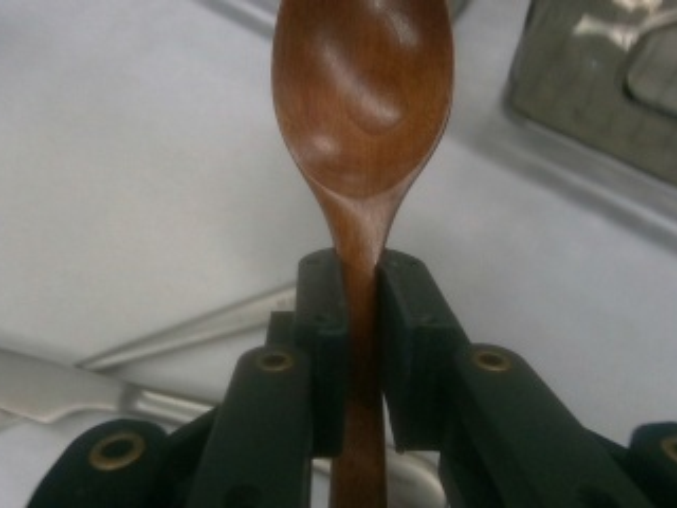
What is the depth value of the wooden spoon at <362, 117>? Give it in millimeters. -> about 84mm
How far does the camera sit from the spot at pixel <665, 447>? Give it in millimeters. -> about 55mm
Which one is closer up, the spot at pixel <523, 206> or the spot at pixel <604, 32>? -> the spot at pixel <604, 32>
